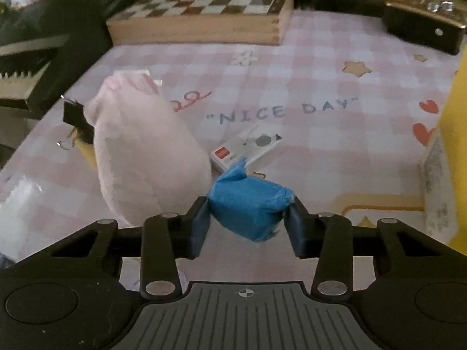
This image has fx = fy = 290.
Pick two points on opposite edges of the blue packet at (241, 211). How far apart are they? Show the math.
Physical size ≈ 2.9 cm
Edges: (229, 230), (264, 179)
Apparent size = √((264 - 229)² + (230 - 179)²) = 62 px
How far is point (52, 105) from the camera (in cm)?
35.5
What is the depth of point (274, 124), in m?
0.275
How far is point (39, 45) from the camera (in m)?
0.457
